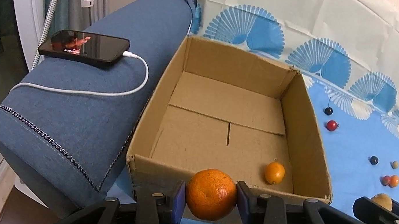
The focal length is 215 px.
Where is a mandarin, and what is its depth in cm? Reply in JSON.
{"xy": [211, 195], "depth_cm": 12.9}
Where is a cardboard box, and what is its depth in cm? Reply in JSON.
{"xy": [311, 125], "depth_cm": 37.0}
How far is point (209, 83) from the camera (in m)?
0.515
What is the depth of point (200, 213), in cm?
13.0
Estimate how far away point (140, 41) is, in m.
0.368
